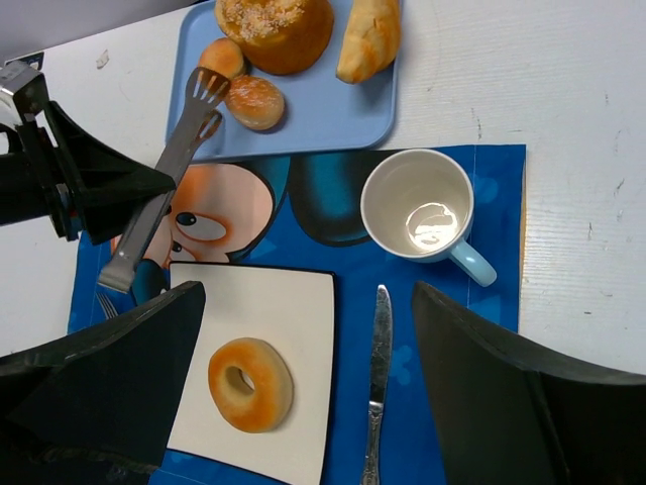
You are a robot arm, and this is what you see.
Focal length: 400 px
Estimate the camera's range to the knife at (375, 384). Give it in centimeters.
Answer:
38.0 cm
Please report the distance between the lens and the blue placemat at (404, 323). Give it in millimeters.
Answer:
377 mm
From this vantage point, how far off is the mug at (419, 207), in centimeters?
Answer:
37.4 cm
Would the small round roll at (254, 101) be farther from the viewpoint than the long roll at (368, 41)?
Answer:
yes
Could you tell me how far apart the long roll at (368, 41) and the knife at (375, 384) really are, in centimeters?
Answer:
32.0 cm
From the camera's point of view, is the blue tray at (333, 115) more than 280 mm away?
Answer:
yes
